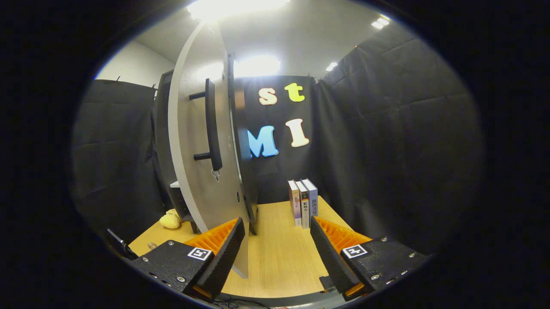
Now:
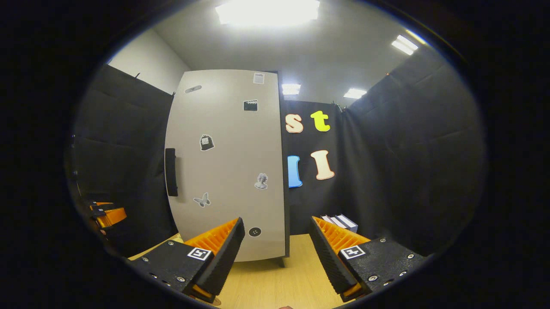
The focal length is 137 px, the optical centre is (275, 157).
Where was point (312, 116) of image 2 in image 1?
[286, 88]
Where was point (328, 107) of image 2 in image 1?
[302, 79]
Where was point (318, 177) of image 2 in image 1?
[293, 144]
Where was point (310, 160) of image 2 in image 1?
[285, 129]
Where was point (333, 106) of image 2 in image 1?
[308, 78]
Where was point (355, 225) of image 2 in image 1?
[315, 189]
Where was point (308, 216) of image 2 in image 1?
[285, 183]
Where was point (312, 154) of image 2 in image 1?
[286, 123]
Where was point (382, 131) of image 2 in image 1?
[353, 98]
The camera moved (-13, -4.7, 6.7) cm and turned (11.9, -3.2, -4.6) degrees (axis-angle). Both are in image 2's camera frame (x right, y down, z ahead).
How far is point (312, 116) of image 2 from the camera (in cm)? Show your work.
Match in image 1: (286, 88)
Lens distortion: too large to triangulate
Depth ≈ 123.3 cm
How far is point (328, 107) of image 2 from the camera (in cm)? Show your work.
Match in image 1: (302, 79)
Lens distortion: too large to triangulate
Depth ≈ 130.0 cm
